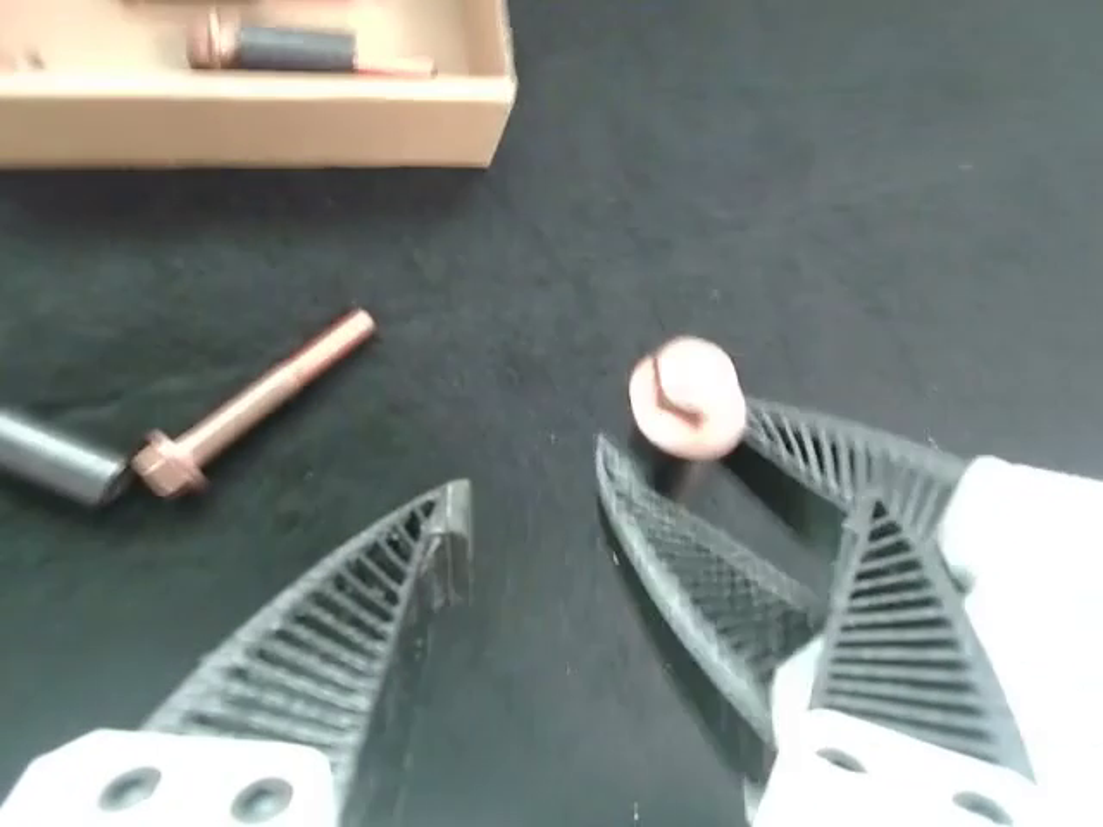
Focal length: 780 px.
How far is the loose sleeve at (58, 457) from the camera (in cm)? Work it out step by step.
Actual size ≈ 1.4 cm
Endpoints: (46, 488), (69, 434)
Apparent size = √((69 − 46)² + (488 − 434)²) = 59 px
Distance from the camera = focal length × actual size ÷ apparent size = 780 × 1.4 ÷ 59 = 18.5 cm
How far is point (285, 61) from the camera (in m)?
0.208
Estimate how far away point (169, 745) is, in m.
0.075
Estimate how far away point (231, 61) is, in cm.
20.6
